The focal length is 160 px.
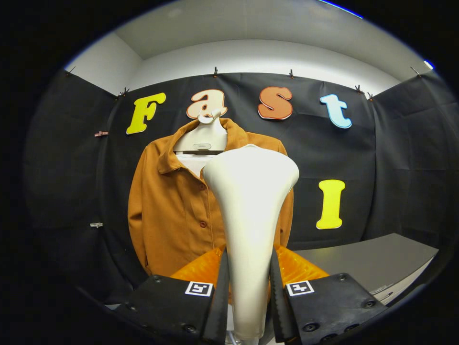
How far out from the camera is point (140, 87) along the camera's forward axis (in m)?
1.03

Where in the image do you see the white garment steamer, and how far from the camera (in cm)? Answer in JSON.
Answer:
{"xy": [249, 201], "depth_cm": 11.5}

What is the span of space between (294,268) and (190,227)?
0.27m

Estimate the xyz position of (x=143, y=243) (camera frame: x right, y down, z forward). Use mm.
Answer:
(-263, 231, 363)

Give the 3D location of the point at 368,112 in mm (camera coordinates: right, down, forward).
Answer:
(1011, -549, 738)

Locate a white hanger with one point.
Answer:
(204, 136)

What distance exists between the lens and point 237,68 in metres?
0.90

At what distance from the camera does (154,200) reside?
1.154 ft

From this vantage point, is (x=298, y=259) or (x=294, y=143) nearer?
(x=298, y=259)

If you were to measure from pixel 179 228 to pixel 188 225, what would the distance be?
0.03 m

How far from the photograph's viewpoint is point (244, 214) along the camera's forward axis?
112mm

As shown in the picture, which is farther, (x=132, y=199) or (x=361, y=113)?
(x=361, y=113)

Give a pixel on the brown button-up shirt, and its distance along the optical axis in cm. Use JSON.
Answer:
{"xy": [170, 211], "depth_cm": 33.3}

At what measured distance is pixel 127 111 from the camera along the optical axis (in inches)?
38.67

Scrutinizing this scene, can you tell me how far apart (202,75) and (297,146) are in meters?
0.87

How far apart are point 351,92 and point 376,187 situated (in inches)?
32.98

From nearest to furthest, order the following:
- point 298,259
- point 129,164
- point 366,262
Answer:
point 298,259, point 366,262, point 129,164

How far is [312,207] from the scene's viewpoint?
28.80 inches

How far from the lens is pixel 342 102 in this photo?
75.3 centimetres

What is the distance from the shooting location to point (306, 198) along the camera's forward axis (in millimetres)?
739

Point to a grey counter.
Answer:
(371, 263)
